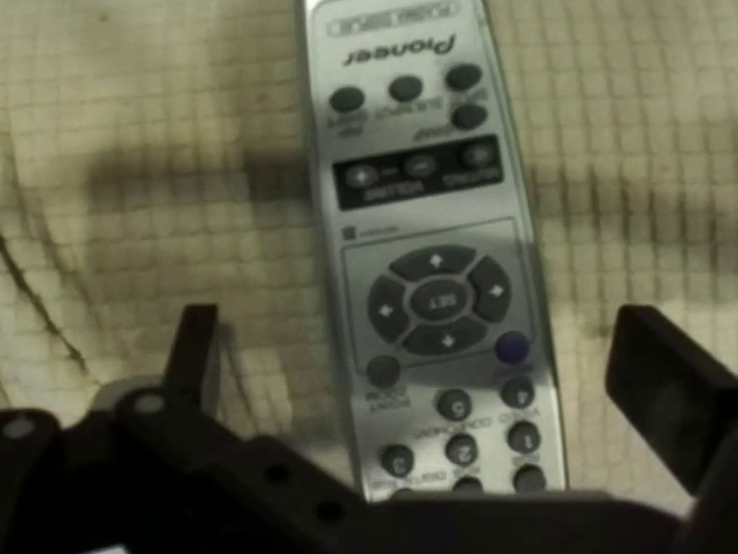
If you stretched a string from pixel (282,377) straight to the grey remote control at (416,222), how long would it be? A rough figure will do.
about 0.05 meters
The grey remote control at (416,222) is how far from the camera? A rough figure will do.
about 0.15 meters
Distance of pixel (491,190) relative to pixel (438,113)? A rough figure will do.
about 0.02 meters
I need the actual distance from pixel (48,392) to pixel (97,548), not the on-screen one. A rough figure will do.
about 0.06 meters
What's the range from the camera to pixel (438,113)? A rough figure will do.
about 0.15 meters
